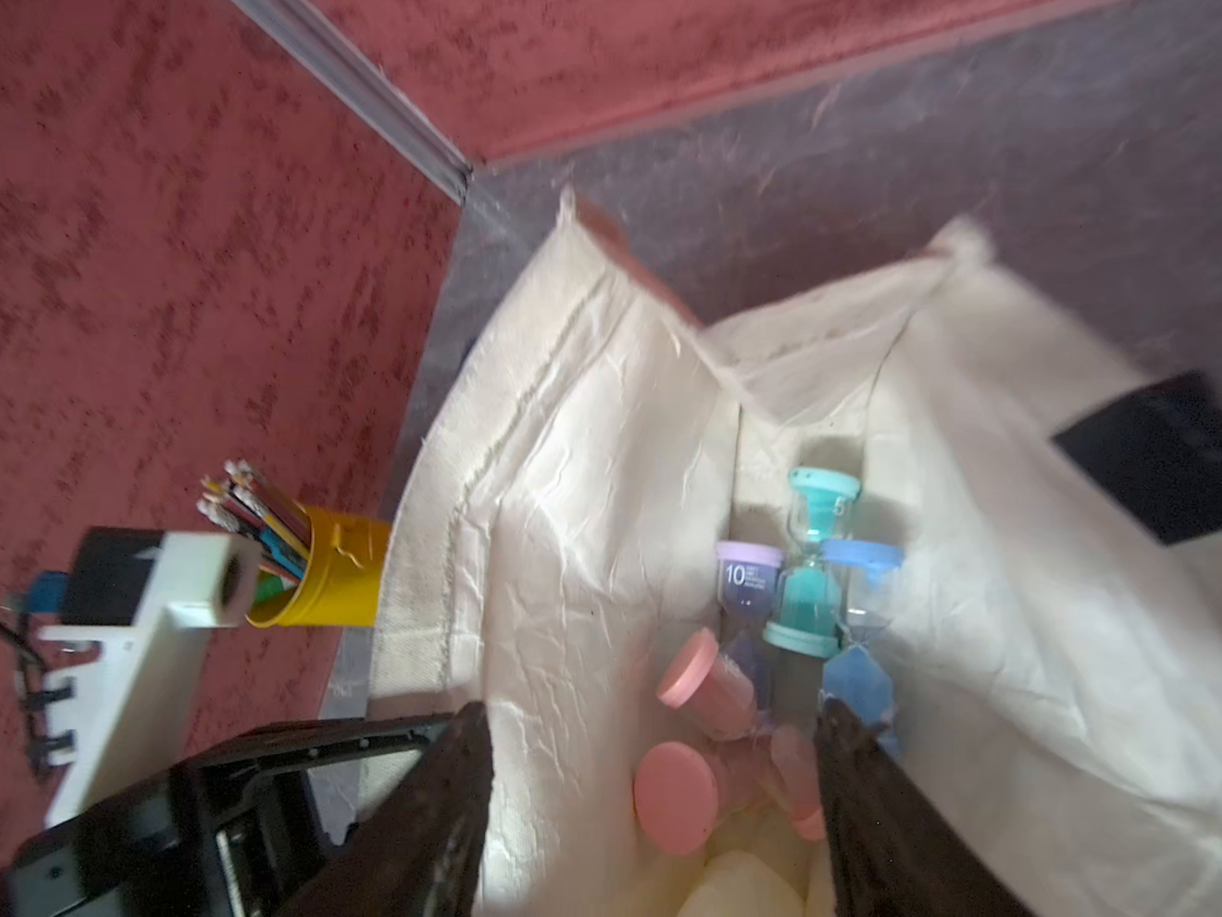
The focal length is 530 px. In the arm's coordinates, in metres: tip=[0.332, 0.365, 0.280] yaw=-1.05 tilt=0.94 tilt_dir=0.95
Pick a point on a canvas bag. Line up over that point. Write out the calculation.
Canvas bag: at (1158, 804)
Where the gripper would land: (870, 681)
Error right in the image ≈ 0.096 m
Error up in the image ≈ -0.025 m
Image right, in the arm's axes = (cos(yaw), sin(yaw)) = (cos(-1.05), sin(-1.05)) = (0.498, -0.867)
Image up, in the arm's axes = (-sin(yaw), cos(yaw)) = (0.867, 0.498)
Move = error right · image right + error up · image up = 0.096 · (0.498, -0.867) + (-0.025) · (0.867, 0.498) = (0.026, -0.096) m
Goal = tip + move = (0.332, 0.365) + (0.026, -0.096) = (0.358, 0.269) m
Distance to move = √(0.026² + (-0.096)²) = 0.099 m
Already lined up (within 0.02 m)? 0.099 ≥ 0.02, so no
